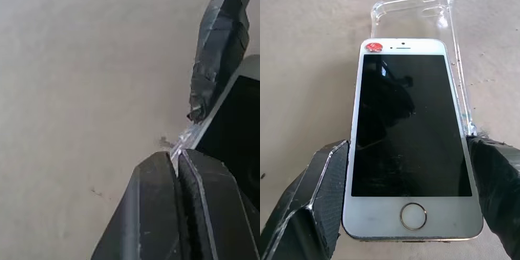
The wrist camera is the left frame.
- the surface at (248, 257) to the surface at (75, 14) straight line: 0.216 meters
- nearer item, the surface at (75, 14) vs the surface at (147, 238): The surface at (147, 238)
- the surface at (153, 48) depth (from camera): 0.229 meters
- depth of the surface at (147, 135): 0.191 meters
- the surface at (147, 135) → the surface at (166, 29) length: 0.078 meters
